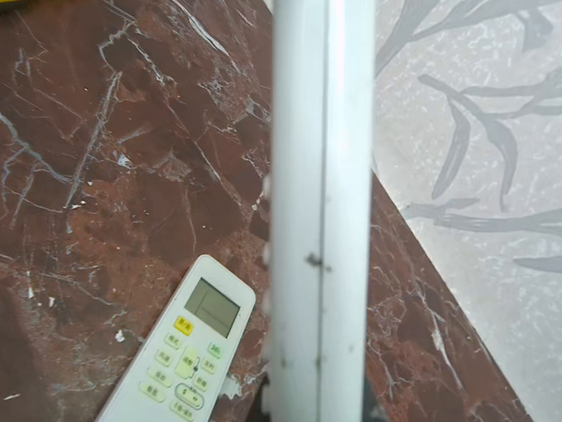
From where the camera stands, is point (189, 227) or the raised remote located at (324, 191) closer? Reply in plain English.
The raised remote located at (324, 191) is closer.
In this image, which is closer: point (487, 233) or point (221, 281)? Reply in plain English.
Point (221, 281), it seems.
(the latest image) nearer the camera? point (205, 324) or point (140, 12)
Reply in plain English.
Point (205, 324), it seems.
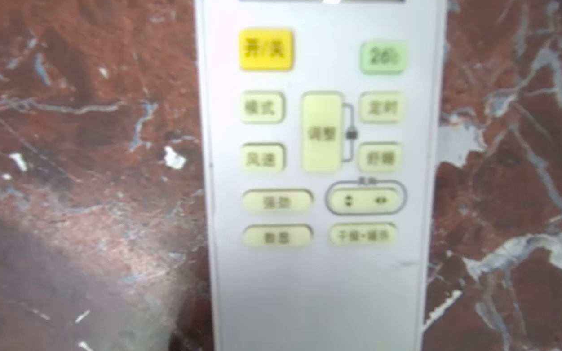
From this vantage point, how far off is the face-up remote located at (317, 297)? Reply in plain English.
Somewhere near 7.5 cm.
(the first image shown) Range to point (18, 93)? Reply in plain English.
Close to 26.9 cm.
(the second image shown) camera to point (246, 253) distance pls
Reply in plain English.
Roughly 7.3 cm.
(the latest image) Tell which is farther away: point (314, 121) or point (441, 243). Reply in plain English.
It's point (441, 243).
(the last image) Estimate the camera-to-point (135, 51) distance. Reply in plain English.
8.4 cm or so.
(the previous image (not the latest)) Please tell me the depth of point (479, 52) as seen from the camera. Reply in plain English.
Roughly 46.4 cm.
